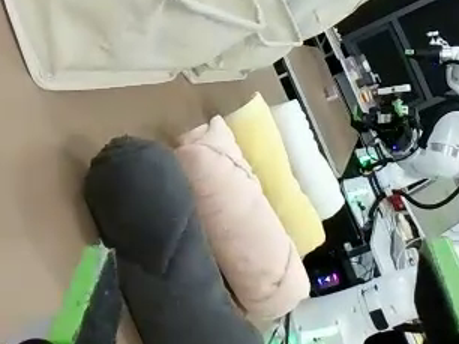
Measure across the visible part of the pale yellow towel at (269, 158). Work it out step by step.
True span ≈ 20.3 cm
Opposite edges: (243, 107), (315, 246)
Span in the image = √((315 - 243)² + (246 - 107)²) = 157 px
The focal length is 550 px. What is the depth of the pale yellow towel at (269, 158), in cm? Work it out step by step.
Depth = focal length · true span / span in the image = 550 · 20.3 / 157 = 71.1 cm
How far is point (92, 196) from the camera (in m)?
0.382
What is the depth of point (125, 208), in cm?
37.1
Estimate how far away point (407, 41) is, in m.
4.273
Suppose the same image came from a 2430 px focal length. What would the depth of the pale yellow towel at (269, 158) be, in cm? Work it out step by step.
Depth = focal length · true span / span in the image = 2430 · 20.3 / 157 = 314.2 cm
